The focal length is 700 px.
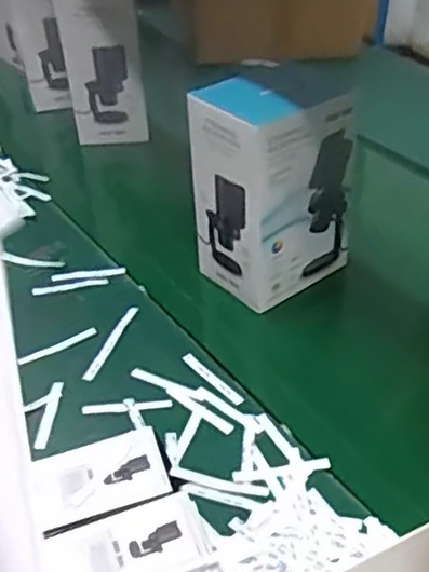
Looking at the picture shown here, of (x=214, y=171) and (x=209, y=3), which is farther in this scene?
(x=209, y=3)

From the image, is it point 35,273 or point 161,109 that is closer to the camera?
point 35,273

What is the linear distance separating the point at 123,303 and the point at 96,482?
273 millimetres

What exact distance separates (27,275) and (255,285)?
29.9cm

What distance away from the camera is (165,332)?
794mm

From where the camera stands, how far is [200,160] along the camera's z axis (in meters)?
0.79

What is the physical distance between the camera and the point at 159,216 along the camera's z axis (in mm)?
1320

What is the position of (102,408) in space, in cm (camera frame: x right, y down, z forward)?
(-11.2, 12.4, 70.8)

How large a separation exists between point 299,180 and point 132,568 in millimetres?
433

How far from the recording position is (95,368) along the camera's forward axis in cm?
75.7

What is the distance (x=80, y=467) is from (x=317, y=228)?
1.268ft

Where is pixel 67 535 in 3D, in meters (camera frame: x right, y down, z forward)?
(-0.120, 0.207, 0.576)

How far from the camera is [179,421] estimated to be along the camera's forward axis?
0.69m

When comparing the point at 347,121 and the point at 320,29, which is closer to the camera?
the point at 347,121

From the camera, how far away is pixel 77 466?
24.85 inches

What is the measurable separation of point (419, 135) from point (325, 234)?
21.82 inches

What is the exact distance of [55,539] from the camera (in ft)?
1.89

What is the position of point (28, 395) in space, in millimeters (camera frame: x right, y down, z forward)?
(-191, 115, 735)

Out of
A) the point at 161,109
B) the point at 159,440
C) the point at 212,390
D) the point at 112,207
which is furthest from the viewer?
the point at 161,109

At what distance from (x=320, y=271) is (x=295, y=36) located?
3.037ft

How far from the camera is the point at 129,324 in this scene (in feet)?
2.67

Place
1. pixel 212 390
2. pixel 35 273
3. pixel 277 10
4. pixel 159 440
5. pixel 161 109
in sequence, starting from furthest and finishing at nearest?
pixel 161 109, pixel 277 10, pixel 35 273, pixel 212 390, pixel 159 440

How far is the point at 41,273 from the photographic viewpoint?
2.974ft
